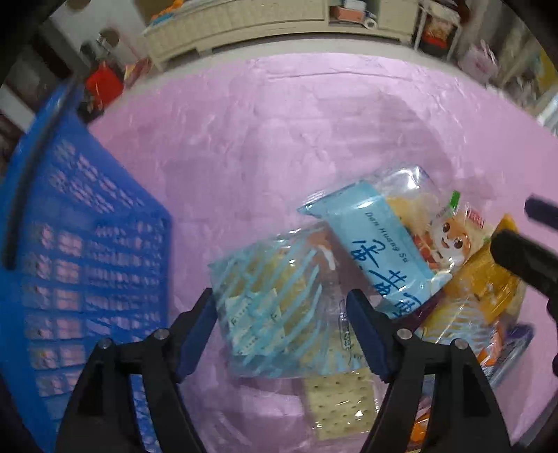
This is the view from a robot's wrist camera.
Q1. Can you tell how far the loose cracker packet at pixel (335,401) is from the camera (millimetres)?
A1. 104 mm

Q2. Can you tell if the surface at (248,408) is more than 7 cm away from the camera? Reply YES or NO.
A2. YES

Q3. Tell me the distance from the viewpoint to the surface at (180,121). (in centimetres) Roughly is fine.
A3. 18 cm

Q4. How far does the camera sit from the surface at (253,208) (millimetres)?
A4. 144 mm

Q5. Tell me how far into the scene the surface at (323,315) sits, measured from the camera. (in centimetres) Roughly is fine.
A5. 10 cm

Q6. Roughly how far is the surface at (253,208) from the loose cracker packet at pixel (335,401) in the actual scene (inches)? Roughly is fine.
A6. 6 in

